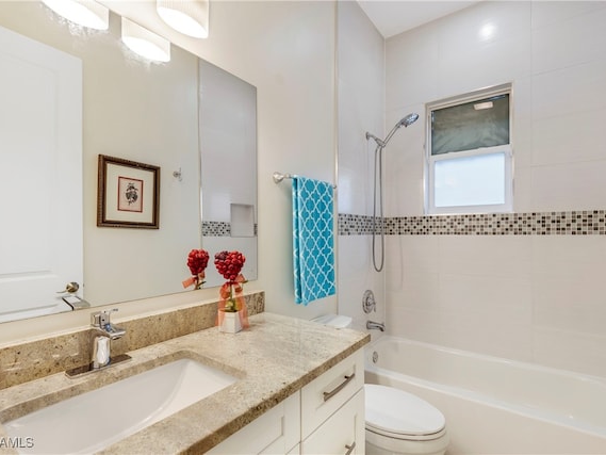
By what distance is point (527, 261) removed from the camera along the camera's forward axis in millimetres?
2024

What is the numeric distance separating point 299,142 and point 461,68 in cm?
150

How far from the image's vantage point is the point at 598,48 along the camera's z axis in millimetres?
1834

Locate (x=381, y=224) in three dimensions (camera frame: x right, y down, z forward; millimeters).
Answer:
(649, -26, 2538)

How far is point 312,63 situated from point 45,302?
1.69 m

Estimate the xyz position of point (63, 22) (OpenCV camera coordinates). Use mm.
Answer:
(-634, -540, 804)

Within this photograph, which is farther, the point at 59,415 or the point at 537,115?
the point at 537,115

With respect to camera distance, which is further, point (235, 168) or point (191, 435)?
point (235, 168)

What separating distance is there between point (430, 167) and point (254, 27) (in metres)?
1.68

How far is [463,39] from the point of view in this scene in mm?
2254

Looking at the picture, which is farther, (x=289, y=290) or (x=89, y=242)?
(x=289, y=290)

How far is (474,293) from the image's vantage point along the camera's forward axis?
7.21 ft

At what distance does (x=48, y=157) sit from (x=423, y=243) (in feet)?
7.53

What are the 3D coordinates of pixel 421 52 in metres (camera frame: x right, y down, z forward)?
(0.93, -1.38, 2.43)

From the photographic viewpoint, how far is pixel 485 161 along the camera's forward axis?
225cm

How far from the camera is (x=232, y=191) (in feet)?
4.22

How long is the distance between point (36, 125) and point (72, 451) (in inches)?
29.7

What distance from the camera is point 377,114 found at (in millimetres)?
2477

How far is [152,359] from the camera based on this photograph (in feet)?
2.73

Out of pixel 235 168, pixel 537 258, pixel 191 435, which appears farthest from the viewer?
pixel 537 258

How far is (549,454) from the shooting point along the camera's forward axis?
1.40 metres

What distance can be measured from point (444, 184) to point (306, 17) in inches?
60.4

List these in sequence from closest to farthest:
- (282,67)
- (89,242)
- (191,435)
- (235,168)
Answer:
(191,435), (89,242), (235,168), (282,67)
